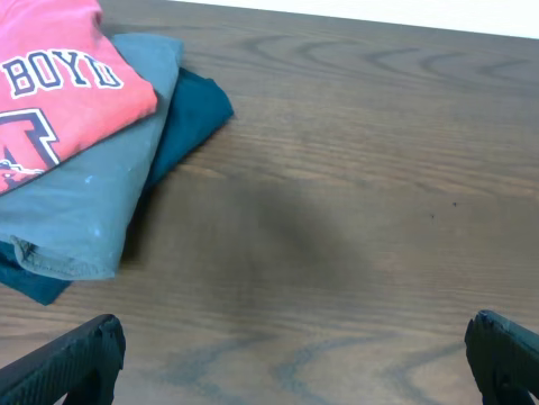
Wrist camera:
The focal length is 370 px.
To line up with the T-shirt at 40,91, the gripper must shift left.
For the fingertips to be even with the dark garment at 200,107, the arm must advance 14.3 inches.
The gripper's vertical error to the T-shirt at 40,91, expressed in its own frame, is 0.9 inches up.
